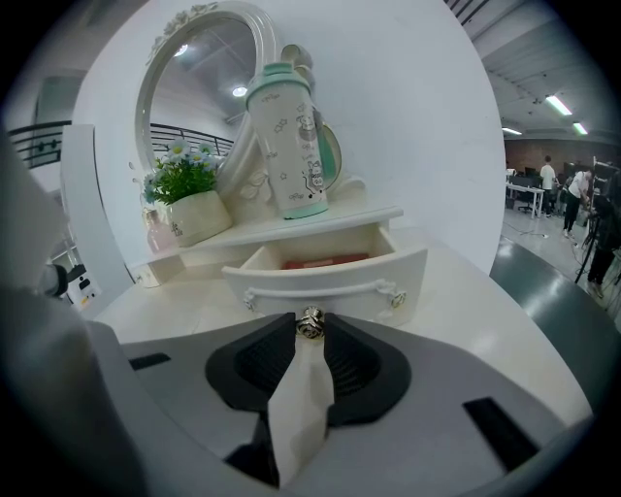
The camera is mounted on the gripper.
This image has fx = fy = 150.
When the surface at (261, 330) and the round metal knob near (311, 321) are compared by distance to the camera, the closer is the surface at (261, 330).
Comparing the surface at (274, 209) with the surface at (245, 237), the object at greater depth is the surface at (274, 209).
For the surface at (278, 337) versus the surface at (245, 299), the deeper object is the surface at (245, 299).
The distance separating the surface at (245, 299) and the surface at (261, 330) is roughly 49 millimetres.
The actual distance between the round metal knob near (311, 321) and the surface at (325, 134) is close to 253 millimetres.
As the crow flies, the surface at (252, 347) to the surface at (245, 237) is 136 millimetres.
